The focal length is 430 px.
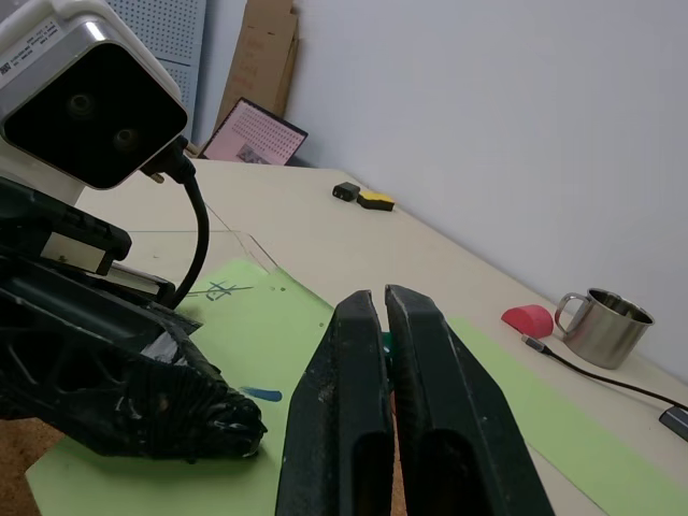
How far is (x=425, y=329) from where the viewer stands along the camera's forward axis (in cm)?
7.5

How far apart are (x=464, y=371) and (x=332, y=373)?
21 mm

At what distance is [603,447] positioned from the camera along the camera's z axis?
0.367 metres

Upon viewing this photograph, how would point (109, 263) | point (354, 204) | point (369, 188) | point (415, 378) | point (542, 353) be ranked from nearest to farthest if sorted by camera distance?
point (415, 378) → point (109, 263) → point (542, 353) → point (354, 204) → point (369, 188)

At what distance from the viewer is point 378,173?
88.4cm

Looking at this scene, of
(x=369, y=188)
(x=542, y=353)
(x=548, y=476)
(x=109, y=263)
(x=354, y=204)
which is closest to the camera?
(x=109, y=263)

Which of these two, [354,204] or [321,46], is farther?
[321,46]

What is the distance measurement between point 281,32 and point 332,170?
16.87 inches

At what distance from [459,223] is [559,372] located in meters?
0.347

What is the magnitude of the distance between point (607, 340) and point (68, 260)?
54.6cm

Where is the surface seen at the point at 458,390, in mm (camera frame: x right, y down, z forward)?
(18, 20, 63)

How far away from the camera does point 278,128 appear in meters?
1.053

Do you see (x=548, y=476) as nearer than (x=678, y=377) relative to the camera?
Yes

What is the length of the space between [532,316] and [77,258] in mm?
513

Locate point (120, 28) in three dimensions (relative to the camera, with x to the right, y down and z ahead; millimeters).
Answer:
(-60, -63, 114)

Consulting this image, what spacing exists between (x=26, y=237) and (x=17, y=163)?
1.14 inches

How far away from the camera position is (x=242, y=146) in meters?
1.117

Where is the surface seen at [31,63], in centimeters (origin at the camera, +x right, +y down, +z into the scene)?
(-8.0, -5.0, 10.7)

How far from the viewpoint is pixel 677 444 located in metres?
0.408

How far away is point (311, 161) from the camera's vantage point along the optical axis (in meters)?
1.042

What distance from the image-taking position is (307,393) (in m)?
0.066

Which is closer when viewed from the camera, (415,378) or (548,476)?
(415,378)

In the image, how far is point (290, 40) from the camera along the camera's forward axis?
1.053 metres
